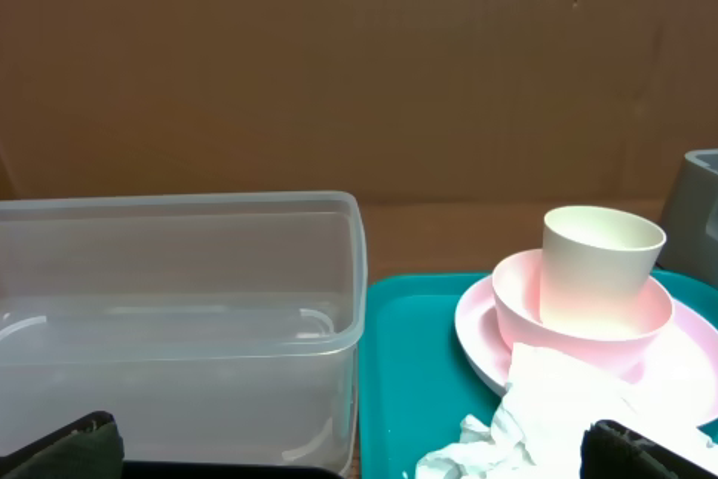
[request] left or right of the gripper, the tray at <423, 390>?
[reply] Right
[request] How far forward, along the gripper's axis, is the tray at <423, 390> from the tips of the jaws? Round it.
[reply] Approx. 19 cm
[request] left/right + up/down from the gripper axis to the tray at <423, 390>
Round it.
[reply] Right by 5 cm / down by 15 cm
